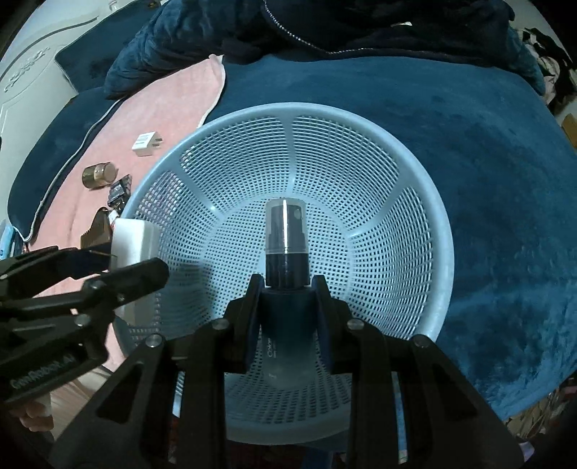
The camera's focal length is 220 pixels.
> What's the distance to the surface at x=412, y=150 from the camera position (centimeters)?
21.8 cm
> What's the extra depth of the surface at x=399, y=116 beyond the dark spray bottle at x=287, y=325 (centimeters)?
15.0 cm
> Between the surface at x=309, y=163 and the surface at x=402, y=204, what's closest to the camera?
The surface at x=402, y=204
> Which is farther out, the surface at x=355, y=223 or the surface at x=445, y=245?
The surface at x=355, y=223
> How far off is the surface at x=442, y=180 from whoever took this picture (centimeters)?
19.4 cm
> I'd like to know the distance between the surface at x=399, y=116 and the dark spray bottle at x=287, y=325. In centimeters, please.
29.3 cm
